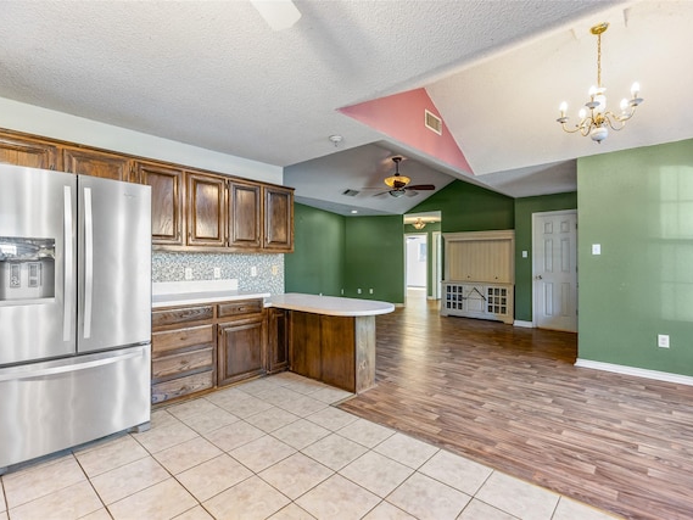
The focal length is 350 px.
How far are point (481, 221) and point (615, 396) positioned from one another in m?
4.61

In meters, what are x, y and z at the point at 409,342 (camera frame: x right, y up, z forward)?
(0.93, -1.23, 5.18)

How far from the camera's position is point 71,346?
212cm

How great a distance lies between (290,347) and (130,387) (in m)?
1.66

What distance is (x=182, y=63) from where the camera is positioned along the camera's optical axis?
2.04m

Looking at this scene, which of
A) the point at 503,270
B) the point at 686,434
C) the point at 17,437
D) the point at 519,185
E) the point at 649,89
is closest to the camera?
the point at 17,437

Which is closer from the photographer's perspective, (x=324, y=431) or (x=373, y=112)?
(x=324, y=431)

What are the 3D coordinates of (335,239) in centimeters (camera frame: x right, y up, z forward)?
(-30, 55, 916)

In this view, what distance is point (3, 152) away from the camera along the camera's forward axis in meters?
2.23

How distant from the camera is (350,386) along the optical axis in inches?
127

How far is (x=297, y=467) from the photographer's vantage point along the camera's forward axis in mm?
2046

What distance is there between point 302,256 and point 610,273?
5.73 m

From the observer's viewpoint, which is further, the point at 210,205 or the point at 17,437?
the point at 210,205

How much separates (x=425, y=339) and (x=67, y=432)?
175 inches

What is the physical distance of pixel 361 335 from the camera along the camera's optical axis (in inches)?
127

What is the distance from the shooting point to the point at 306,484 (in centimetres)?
189

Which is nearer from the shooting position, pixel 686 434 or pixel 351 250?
pixel 686 434

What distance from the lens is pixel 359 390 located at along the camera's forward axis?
127 inches

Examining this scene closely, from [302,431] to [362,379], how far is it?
911 millimetres

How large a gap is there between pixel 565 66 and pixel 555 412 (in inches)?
125

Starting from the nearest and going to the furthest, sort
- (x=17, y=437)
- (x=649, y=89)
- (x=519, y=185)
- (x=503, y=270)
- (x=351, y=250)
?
(x=17, y=437) → (x=649, y=89) → (x=519, y=185) → (x=503, y=270) → (x=351, y=250)

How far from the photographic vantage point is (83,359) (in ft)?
7.10

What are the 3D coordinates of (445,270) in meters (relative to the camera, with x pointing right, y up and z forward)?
(2.20, -0.24, 7.83)
